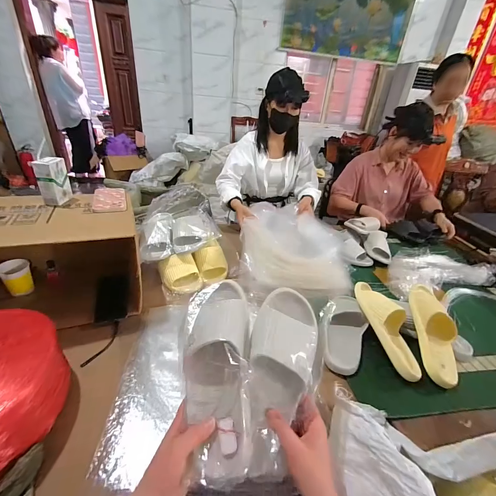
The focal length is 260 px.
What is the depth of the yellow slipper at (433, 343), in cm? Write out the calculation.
Opposite edges: (424, 286), (448, 389)
Real size across the line of sight ≈ 27.2 cm
Size in the image = √((448 − 424)² + (389 − 286)²) = 106 px
Depth = focal length × real size ÷ size in the image = 260 × 27.2 ÷ 106 = 66.7 cm
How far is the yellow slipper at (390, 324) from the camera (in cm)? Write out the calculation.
Opposite edges: (362, 281), (418, 381)
Real size across the line of sight ≈ 29.9 cm
Size in the image = √((418 − 362)² + (381 − 281)²) = 115 px
Depth = focal length × real size ÷ size in the image = 260 × 29.9 ÷ 115 = 67.6 cm
